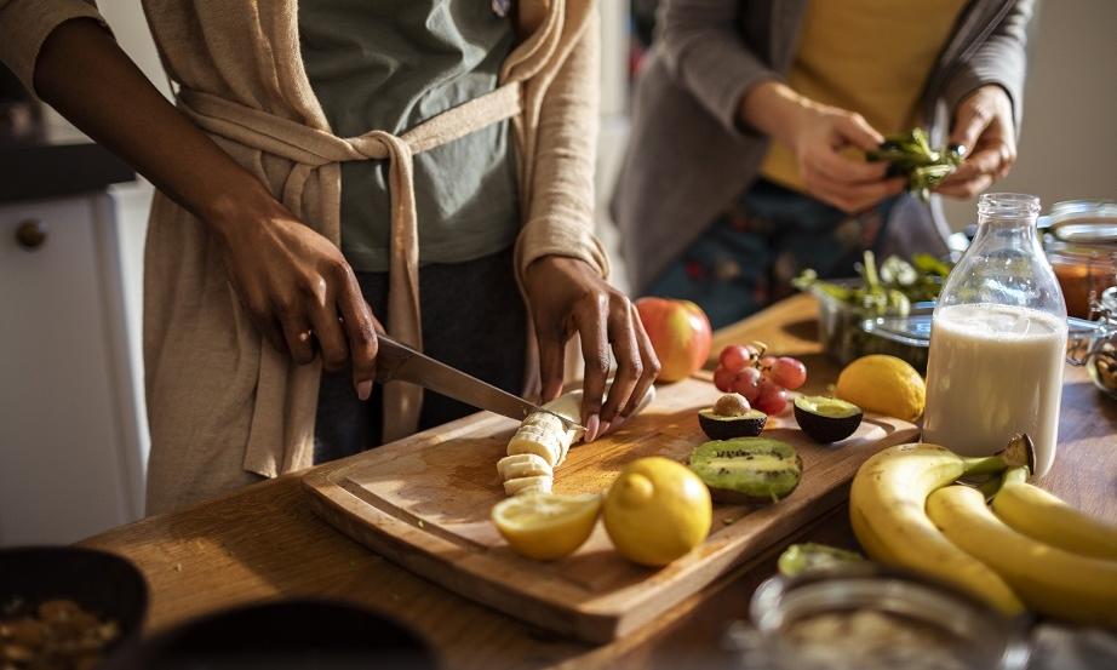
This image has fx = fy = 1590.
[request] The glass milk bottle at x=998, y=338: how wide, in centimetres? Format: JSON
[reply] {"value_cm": 9.2}
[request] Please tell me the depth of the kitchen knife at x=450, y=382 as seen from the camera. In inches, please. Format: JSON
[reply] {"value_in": 44.5}
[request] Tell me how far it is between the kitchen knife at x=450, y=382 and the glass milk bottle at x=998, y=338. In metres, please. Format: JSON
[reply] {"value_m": 0.381}
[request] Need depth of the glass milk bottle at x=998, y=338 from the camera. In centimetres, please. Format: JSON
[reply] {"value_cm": 108.0}
